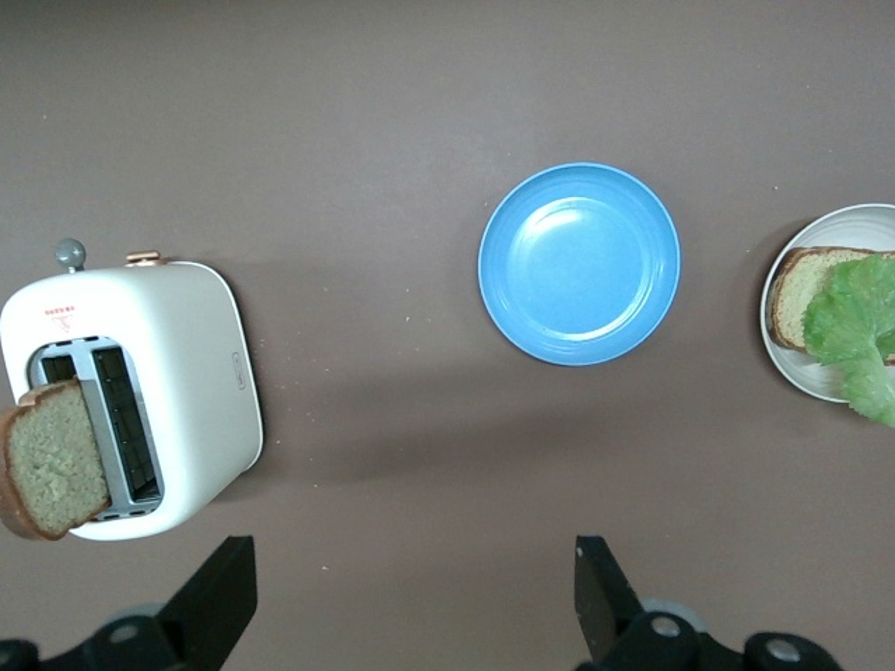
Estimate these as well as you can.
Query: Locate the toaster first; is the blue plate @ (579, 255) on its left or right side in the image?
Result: right
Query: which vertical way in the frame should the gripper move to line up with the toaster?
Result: up
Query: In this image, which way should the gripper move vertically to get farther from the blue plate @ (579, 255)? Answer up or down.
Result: down
